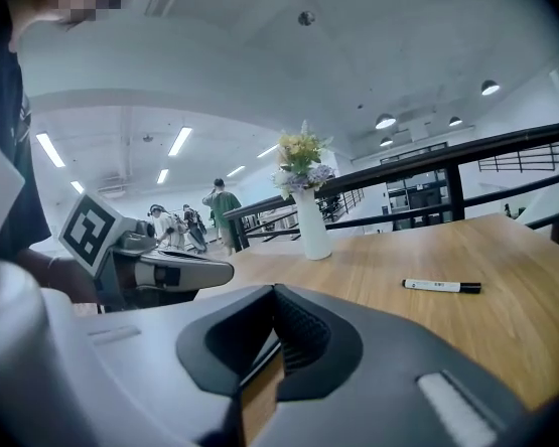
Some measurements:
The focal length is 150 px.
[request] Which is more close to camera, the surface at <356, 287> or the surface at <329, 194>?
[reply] The closer one is the surface at <356, 287>.
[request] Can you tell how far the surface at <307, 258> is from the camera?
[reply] I'd say 53.6 cm.
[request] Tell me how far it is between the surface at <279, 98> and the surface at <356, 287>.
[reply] I get 265.1 cm.
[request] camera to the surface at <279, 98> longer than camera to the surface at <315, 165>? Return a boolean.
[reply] True
